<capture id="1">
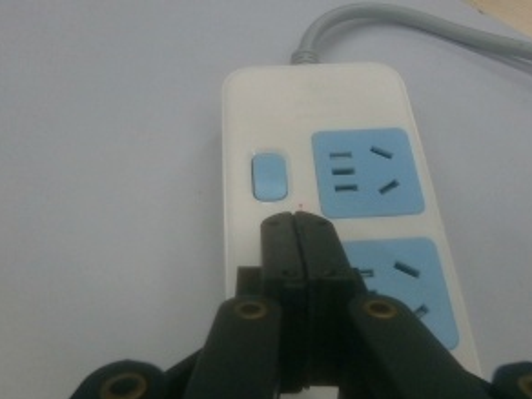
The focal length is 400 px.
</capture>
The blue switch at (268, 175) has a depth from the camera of 13.5 centimetres.
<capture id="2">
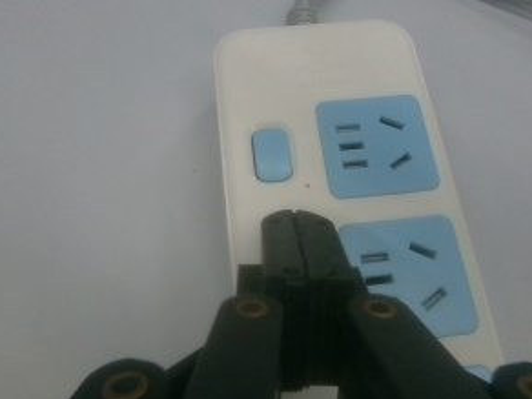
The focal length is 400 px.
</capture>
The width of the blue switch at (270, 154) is 1.1 centimetres.
